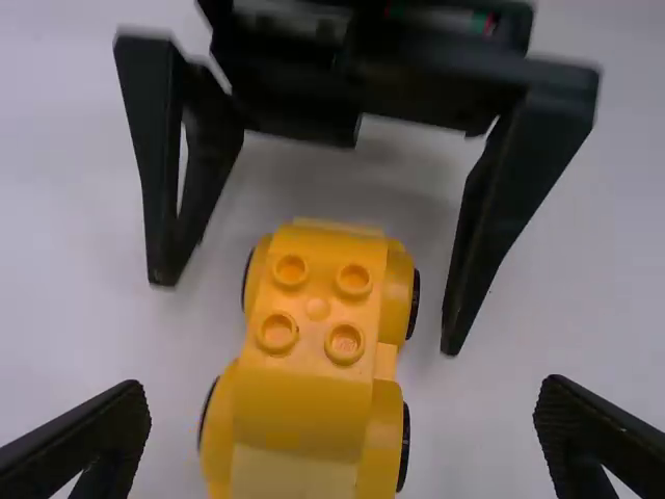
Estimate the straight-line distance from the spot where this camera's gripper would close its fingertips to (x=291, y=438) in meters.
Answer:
0.017

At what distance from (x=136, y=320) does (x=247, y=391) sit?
0.287 ft

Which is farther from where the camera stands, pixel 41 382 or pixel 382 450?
pixel 41 382

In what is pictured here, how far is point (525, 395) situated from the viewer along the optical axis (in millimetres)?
152

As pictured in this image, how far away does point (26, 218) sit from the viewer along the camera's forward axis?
18.3 cm

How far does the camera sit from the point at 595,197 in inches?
7.82

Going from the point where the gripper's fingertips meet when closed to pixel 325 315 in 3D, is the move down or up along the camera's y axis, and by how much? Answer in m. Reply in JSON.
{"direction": "up", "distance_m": 0.019}

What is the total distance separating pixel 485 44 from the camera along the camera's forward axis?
0.110 meters

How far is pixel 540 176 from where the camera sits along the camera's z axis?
11.0 cm

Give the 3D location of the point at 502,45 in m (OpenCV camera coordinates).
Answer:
(0.044, -0.057, 0.110)

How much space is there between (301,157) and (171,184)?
0.085 metres

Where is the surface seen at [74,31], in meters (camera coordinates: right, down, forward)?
(-0.165, -0.137, 0.248)

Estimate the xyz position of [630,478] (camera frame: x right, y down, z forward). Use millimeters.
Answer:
(47, 37, 66)

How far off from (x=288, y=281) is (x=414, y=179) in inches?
4.56

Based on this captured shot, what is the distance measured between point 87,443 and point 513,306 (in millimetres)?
153

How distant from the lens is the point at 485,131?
0.158 m

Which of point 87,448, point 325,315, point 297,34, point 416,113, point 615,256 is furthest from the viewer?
point 615,256

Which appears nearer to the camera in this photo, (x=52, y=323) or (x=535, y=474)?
(x=535, y=474)

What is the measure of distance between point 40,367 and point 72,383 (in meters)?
0.015

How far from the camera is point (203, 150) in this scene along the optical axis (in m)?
0.165

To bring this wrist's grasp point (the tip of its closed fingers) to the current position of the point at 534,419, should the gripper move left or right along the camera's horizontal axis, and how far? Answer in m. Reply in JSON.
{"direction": "right", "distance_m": 0.046}

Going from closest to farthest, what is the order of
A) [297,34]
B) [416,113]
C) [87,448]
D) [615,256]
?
[87,448], [297,34], [416,113], [615,256]

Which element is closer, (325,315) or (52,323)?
(325,315)

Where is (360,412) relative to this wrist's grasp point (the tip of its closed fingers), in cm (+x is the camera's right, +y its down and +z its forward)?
(0.4, 0.3, 0.2)

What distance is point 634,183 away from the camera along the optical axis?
0.668 feet

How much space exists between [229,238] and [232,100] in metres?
0.058

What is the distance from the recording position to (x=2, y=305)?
16.3 cm
